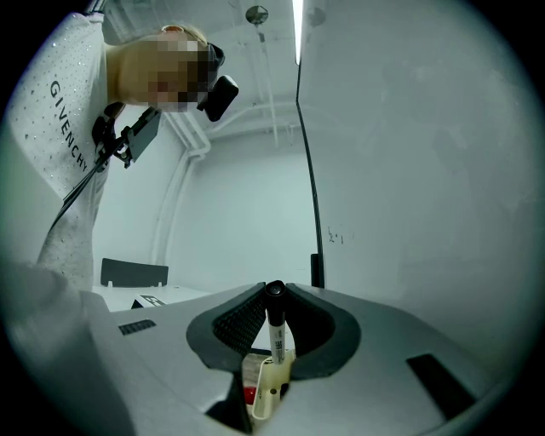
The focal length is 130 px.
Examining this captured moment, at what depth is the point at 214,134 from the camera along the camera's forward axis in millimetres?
2177

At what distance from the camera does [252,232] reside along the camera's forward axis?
5.420 ft

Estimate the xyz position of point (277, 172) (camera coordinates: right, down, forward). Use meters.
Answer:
(0.062, -0.674, 1.923)

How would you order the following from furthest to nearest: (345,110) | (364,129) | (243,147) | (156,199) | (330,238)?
(243,147) > (156,199) > (330,238) > (345,110) > (364,129)

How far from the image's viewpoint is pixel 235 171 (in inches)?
79.06

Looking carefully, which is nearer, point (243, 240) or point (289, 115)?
point (243, 240)

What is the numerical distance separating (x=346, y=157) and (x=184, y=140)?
2520mm

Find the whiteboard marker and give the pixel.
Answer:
[277,336]

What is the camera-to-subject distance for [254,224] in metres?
1.686

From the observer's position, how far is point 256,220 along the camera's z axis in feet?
5.587

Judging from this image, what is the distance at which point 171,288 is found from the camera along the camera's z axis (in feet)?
4.237

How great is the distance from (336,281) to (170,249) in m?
2.138

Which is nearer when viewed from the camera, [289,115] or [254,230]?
[254,230]

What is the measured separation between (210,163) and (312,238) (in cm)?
213.1

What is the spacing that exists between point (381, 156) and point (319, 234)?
176 millimetres

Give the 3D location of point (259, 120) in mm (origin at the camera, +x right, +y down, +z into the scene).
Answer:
(-247, -1712, 1988)

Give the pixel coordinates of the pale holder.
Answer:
[264, 390]

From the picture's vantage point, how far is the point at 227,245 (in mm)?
1627

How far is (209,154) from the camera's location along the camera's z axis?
2247mm
